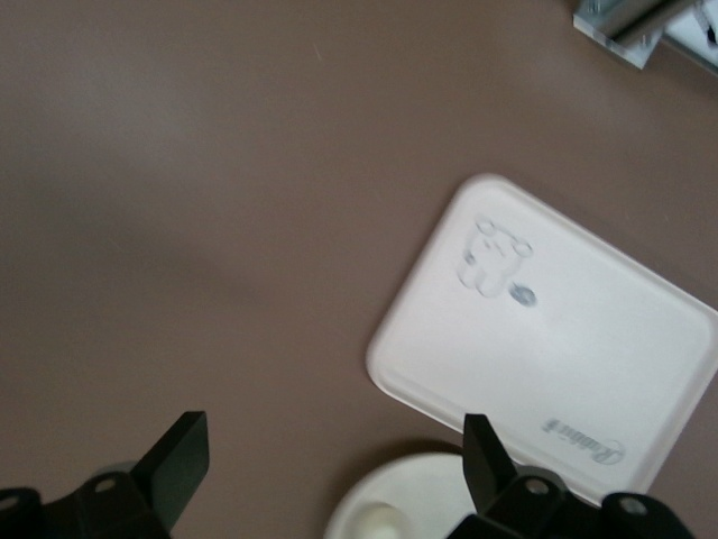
camera depth of the plate @ [421, 495]: 40.7cm
point [58, 506] camera distance: 10.3cm
estimated depth of the bun @ [376, 522]: 38.5cm
the tray @ [561, 348] z-depth: 41.3cm
point [502, 117] distance from lens: 39.6cm
point [140, 270] distance from lens: 37.9cm
